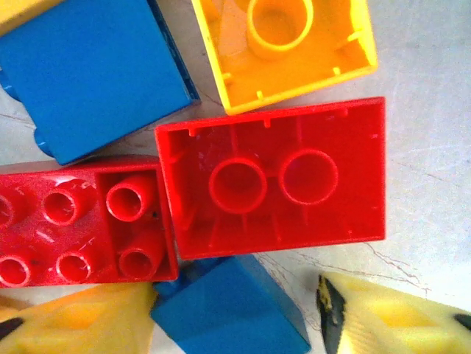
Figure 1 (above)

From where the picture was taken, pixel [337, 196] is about 0.066 m away.
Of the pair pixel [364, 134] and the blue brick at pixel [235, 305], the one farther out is the blue brick at pixel [235, 305].
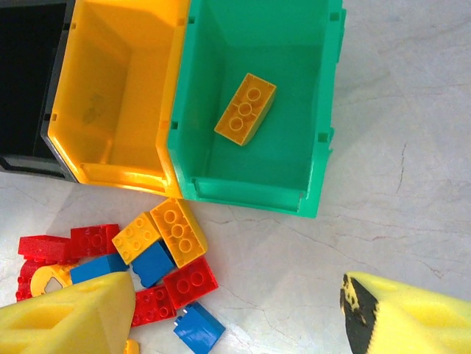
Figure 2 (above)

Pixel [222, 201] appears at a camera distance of 0.259 m.
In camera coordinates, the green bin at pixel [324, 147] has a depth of 0.198 m.
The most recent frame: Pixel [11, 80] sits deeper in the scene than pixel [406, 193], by 0.082 m.
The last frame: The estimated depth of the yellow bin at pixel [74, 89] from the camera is 0.272 m.
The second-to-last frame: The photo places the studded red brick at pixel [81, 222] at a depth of 0.073 m.
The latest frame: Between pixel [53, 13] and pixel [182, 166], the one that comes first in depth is pixel [182, 166].
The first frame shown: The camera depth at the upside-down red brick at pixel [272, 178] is 0.068 m.
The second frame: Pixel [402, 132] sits 0.257 m from the camera.
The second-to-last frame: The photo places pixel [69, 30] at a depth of 0.064 m.
